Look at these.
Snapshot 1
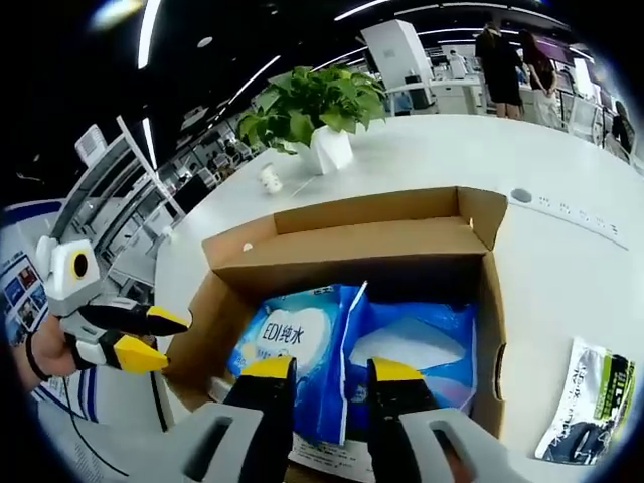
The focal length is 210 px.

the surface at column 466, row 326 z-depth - 11.4cm
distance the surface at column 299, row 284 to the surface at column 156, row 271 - 90.3cm
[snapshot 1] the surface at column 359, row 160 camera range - 52.8cm
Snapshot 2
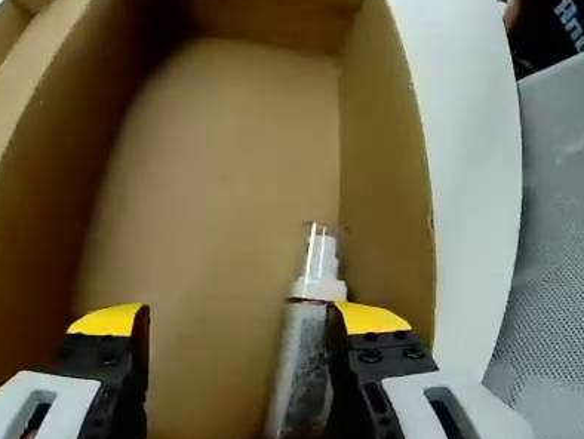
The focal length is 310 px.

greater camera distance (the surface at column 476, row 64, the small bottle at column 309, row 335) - the surface at column 476, row 64
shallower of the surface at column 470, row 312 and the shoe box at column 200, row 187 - the shoe box at column 200, row 187
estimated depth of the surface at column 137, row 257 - 15.6cm
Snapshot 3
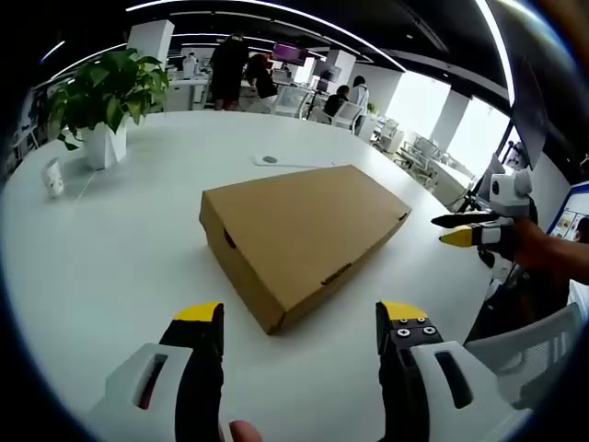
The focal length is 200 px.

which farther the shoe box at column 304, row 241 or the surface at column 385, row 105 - the surface at column 385, row 105
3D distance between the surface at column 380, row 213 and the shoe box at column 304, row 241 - 14.0cm
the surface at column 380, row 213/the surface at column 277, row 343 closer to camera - the surface at column 277, row 343
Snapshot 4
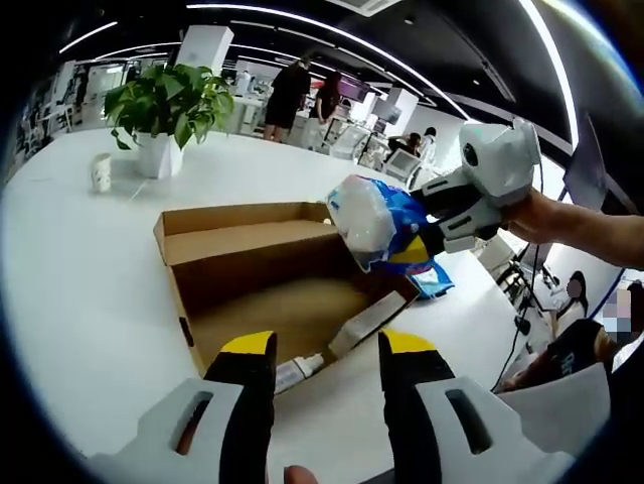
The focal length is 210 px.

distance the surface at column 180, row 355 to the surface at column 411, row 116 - 744.5cm
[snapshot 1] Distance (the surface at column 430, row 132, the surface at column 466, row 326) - 63.2cm
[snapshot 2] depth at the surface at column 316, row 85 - 21.5cm
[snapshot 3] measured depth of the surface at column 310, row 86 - 380.7cm
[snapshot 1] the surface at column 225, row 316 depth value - 24.6cm
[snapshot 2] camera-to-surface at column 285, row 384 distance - 13.5cm
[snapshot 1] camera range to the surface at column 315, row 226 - 33.0cm
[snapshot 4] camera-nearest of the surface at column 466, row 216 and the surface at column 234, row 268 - the surface at column 466, row 216
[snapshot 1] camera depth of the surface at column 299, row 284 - 20.1cm
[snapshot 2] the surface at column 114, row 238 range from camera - 15.5cm
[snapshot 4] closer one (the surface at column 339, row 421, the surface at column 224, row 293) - the surface at column 339, row 421
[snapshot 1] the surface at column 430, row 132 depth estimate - 51.9cm
